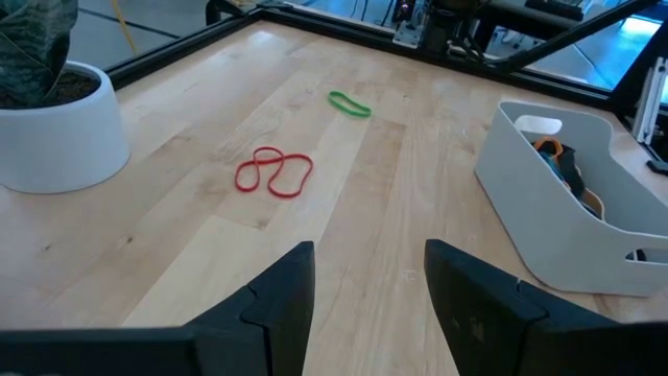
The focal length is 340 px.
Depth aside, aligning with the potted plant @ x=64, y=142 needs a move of 8 inches left and 0 inches up.
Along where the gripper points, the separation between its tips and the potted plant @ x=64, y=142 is 6 inches.
